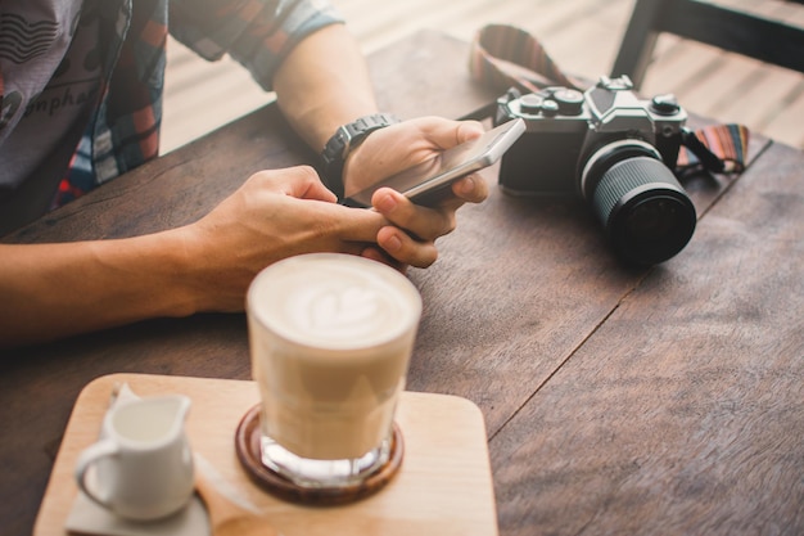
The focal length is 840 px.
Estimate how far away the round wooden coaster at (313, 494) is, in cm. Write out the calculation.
Edges: (234, 445), (401, 466)
Actual span ≈ 11.5 cm
Span in the image = √((401 − 234)² + (466 − 445)²) = 168 px
Depth = focal length × actual span ÷ span in the image = 840 × 11.5 ÷ 168 = 57.5 cm
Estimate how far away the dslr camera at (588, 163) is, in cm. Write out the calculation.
Edges: (494, 120), (686, 120)
Actual span ≈ 22.0 cm
Span in the image = 686 − 494 = 192 px
Depth = focal length × actual span ÷ span in the image = 840 × 22.0 ÷ 192 = 96.2 cm
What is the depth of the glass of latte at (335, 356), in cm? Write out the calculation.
Edges: (330, 252), (330, 486)
Actual span ≈ 14.9 cm
Span in the image = 486 − 252 = 234 px
Depth = focal length × actual span ÷ span in the image = 840 × 14.9 ÷ 234 = 53.5 cm
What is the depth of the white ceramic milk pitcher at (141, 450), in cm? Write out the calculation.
Edges: (134, 397), (134, 519)
Actual span ≈ 7.3 cm
Span in the image = 519 − 397 = 122 px
Depth = focal length × actual span ÷ span in the image = 840 × 7.3 ÷ 122 = 50.3 cm
